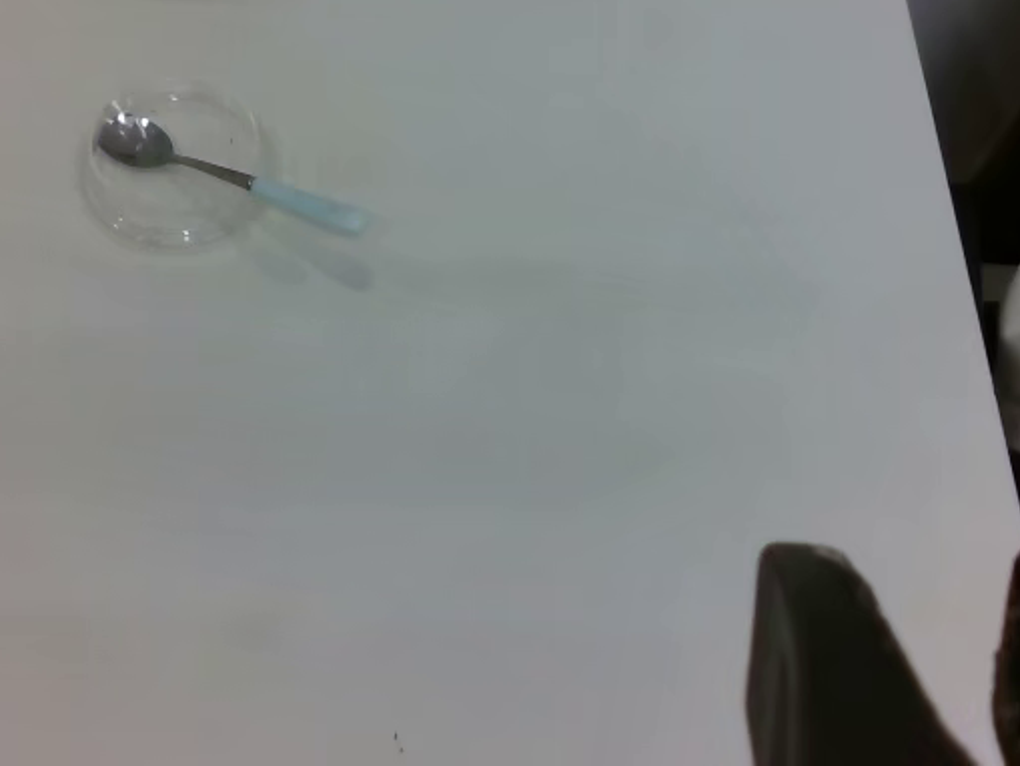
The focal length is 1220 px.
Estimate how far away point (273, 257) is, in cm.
54.0
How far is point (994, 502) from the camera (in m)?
0.505
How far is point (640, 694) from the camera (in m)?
0.455
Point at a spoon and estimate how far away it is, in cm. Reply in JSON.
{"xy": [131, 139], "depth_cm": 55.9}
